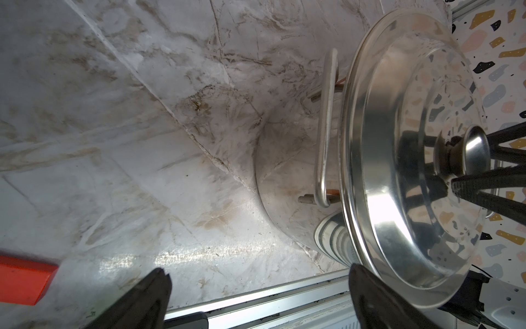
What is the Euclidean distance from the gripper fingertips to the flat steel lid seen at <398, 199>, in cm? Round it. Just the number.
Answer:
11
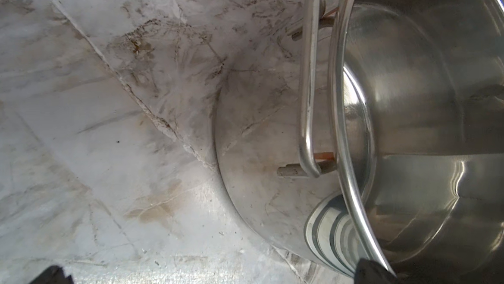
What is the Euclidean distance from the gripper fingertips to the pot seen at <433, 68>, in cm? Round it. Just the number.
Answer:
33
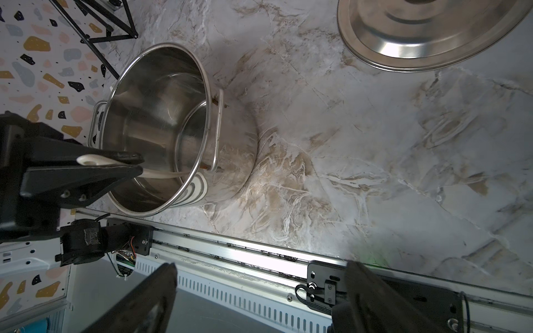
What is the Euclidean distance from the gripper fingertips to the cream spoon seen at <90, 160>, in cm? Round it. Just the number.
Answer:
18
